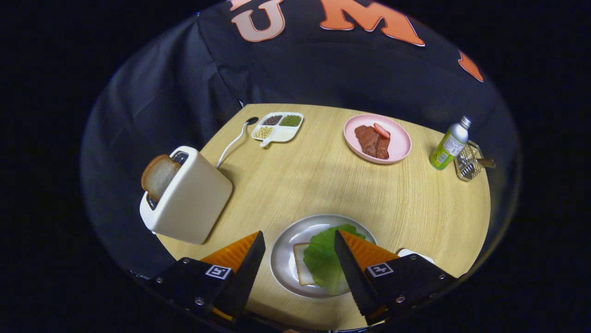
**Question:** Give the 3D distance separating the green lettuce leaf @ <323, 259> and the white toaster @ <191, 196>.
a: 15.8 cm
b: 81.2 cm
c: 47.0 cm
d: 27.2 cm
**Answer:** d

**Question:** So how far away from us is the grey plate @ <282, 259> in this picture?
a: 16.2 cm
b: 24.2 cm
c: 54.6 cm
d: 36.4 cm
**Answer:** b

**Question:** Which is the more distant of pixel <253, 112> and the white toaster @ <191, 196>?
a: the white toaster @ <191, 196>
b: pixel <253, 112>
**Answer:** b

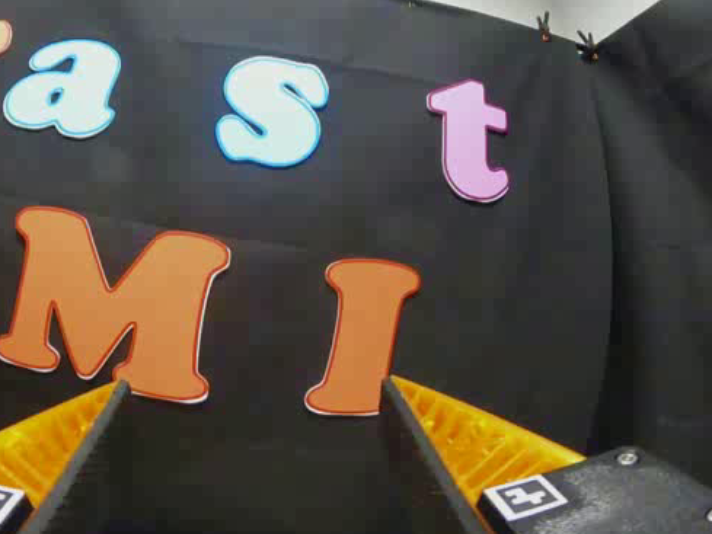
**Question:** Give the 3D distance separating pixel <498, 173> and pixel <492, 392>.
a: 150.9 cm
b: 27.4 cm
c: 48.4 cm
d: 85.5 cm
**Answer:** c

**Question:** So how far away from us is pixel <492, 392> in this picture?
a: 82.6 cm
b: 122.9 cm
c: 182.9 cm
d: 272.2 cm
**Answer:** a

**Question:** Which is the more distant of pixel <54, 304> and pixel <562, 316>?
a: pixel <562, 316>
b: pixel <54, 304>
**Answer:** a

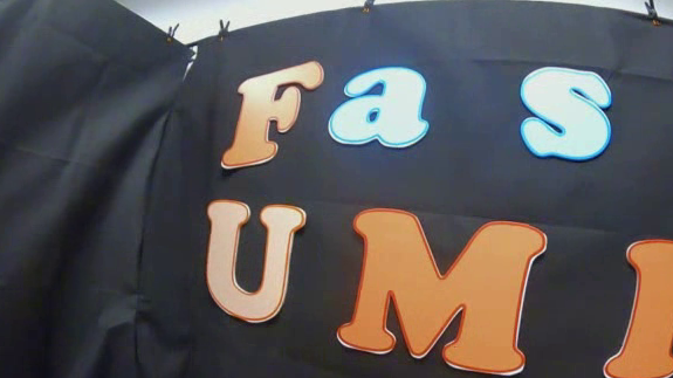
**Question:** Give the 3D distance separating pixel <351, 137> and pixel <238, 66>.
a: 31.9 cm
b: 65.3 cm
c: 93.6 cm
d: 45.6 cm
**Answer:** b

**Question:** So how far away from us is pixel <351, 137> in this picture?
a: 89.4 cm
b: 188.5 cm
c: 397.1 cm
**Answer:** a

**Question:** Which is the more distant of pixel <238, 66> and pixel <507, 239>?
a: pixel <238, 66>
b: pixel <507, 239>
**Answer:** a

